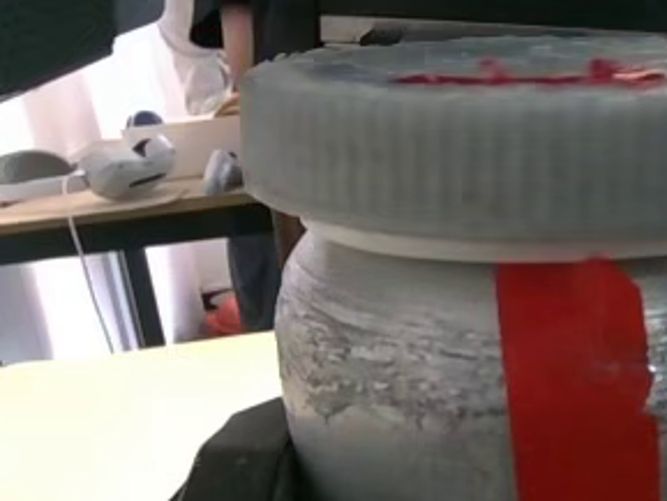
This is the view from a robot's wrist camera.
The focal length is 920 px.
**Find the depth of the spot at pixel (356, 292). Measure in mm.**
~68 millimetres.

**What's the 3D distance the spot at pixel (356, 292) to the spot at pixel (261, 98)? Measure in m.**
~0.016 metres.

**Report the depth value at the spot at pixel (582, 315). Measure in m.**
~0.060 metres.

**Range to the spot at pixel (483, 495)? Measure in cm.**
~6.3 centimetres.

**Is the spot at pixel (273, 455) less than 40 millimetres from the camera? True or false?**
False.

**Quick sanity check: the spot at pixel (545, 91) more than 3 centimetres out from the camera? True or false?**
True.

